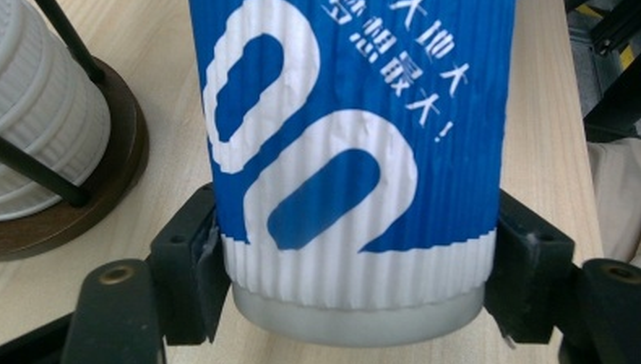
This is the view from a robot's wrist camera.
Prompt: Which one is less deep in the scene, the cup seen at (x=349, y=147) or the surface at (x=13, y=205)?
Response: the cup seen at (x=349, y=147)

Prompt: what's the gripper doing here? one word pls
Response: Grasping

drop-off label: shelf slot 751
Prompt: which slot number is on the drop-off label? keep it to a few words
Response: Slot 751

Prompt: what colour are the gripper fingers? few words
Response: Black

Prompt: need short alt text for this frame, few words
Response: Gripper holding a ribbed paper cup

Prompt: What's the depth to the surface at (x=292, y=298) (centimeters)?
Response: 6.0 cm

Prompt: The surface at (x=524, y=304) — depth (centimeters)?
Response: 6.5 cm

